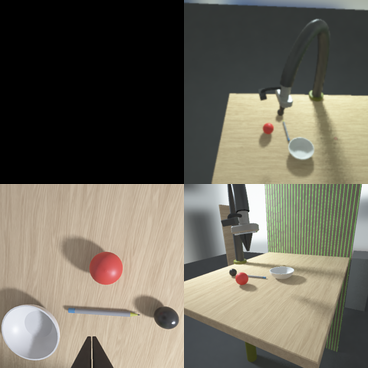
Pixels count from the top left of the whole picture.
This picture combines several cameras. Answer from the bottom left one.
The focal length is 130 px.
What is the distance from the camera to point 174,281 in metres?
0.245

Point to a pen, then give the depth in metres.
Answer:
(102,312), 0.260 metres

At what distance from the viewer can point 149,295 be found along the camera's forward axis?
254 mm

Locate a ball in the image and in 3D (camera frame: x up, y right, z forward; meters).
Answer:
(105, 268), at (0.012, 0.021, 0.195)

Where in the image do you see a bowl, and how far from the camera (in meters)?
(30, 332), 0.291 meters

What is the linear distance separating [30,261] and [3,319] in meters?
0.126

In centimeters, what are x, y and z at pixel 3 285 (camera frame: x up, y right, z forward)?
(-2.1, -19.3, 28.0)

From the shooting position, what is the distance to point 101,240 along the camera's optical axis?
24.3cm

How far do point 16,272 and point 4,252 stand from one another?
0.047 m

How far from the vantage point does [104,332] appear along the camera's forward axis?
0.278m

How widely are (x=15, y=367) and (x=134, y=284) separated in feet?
1.164

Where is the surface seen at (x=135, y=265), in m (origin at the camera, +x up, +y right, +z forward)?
(0.020, 0.082, 0.246)

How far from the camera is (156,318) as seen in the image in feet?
0.766

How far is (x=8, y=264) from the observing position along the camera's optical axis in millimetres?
270

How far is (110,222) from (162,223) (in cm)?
9.0

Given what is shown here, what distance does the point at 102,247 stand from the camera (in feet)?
0.805

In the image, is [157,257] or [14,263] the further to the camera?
[14,263]

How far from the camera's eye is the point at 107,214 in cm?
23.4
